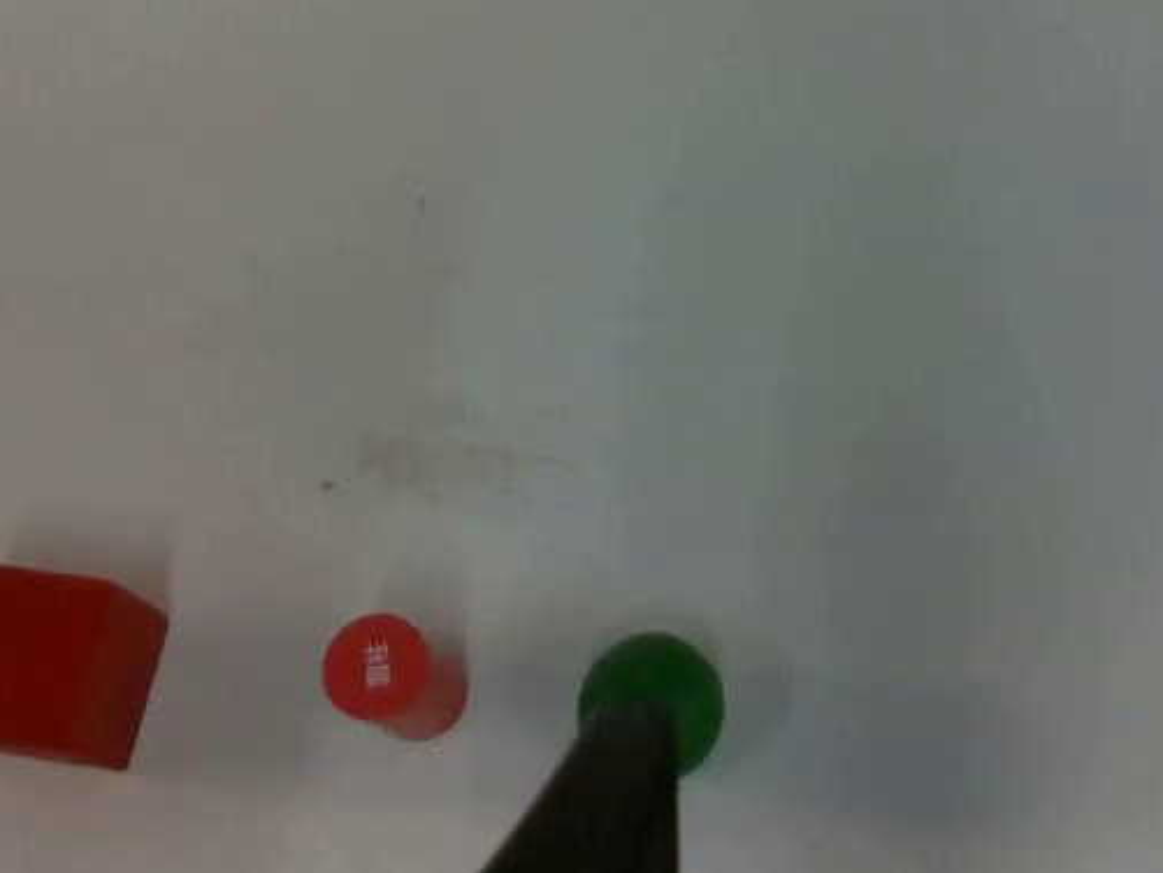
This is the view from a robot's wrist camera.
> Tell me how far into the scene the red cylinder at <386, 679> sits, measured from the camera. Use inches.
The camera sees the red cylinder at <386, 679> at a depth of 15.2 inches.
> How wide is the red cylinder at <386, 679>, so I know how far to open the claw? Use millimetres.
The span of the red cylinder at <386, 679> from edge to edge is 27 millimetres.
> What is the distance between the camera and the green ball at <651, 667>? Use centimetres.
The green ball at <651, 667> appears at a camera distance of 41.0 centimetres.
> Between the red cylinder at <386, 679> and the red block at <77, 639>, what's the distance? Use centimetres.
The estimated distance from the red block at <77, 639> to the red cylinder at <386, 679> is 9.0 centimetres.
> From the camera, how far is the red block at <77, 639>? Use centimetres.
From the lens, the red block at <77, 639> is about 39.9 centimetres away.
